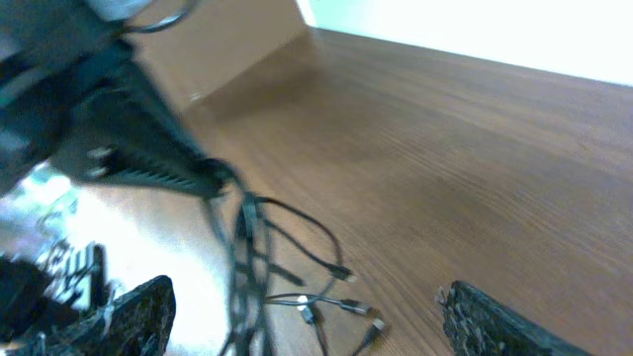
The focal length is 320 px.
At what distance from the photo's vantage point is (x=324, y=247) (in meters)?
0.410

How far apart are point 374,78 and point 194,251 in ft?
1.526

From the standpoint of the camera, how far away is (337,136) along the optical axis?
56.0 cm

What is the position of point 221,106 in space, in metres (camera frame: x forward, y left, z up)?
(0.844, 0.244, 0.188)

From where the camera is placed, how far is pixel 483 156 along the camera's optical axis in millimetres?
413

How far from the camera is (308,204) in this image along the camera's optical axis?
476 millimetres

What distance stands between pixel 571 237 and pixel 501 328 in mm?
318

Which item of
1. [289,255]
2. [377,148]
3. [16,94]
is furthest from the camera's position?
[377,148]

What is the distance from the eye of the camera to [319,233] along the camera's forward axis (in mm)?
428

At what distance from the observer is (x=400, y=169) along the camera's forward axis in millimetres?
453

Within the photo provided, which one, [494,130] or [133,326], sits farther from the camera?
[494,130]

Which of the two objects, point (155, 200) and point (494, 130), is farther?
point (155, 200)

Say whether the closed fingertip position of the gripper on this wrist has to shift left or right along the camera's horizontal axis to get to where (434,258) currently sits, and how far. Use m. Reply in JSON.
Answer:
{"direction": "right", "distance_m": 0.130}

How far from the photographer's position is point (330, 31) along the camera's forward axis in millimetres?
920

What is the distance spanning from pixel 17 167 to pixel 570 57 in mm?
591

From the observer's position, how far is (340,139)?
0.550 metres

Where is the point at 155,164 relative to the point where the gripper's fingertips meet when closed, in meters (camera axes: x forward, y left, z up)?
(0.067, 0.080, 0.041)

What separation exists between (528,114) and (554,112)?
28 millimetres

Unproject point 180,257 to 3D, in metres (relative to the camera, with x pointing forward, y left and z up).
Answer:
(0.502, 0.209, -0.125)

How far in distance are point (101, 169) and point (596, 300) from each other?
1.240 ft

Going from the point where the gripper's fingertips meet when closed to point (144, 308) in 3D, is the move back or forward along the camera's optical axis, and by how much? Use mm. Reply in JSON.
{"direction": "back", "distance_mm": 17}

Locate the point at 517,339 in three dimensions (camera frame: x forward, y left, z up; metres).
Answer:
(0.063, -0.040, -0.032)

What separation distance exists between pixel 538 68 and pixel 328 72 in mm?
409

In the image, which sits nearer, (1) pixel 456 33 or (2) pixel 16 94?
(2) pixel 16 94

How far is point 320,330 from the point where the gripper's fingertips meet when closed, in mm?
275

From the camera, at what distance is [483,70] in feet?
1.743

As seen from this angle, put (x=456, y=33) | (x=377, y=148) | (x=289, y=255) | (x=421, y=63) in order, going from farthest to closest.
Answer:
(x=421, y=63) > (x=456, y=33) > (x=377, y=148) > (x=289, y=255)
